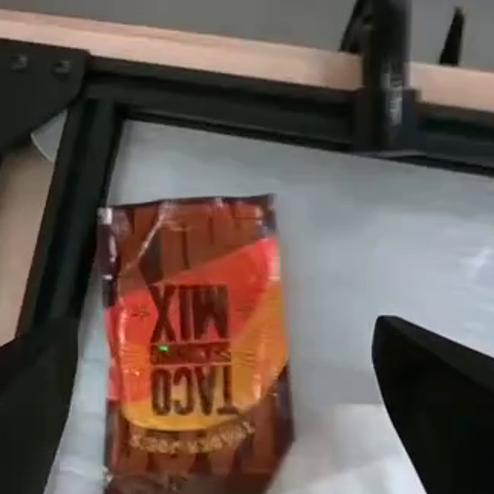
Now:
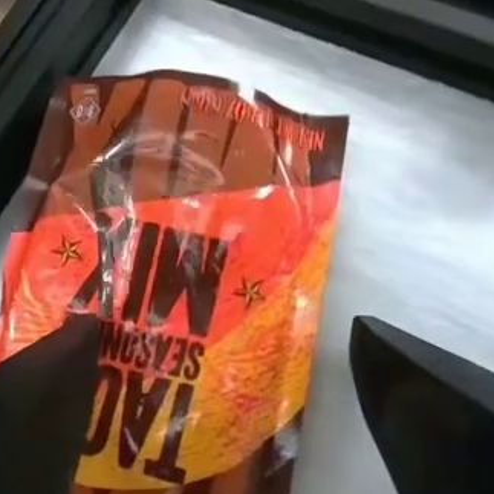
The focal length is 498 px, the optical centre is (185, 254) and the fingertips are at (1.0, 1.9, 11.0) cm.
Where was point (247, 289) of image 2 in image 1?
[243, 307]
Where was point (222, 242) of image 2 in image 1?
[223, 286]
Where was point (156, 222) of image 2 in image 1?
[184, 284]
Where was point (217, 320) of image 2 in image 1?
[232, 327]
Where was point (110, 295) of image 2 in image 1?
[172, 330]
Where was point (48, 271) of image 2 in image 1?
[132, 327]
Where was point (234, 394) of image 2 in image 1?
[252, 364]
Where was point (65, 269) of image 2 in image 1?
[142, 323]
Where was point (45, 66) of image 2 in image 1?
[90, 207]
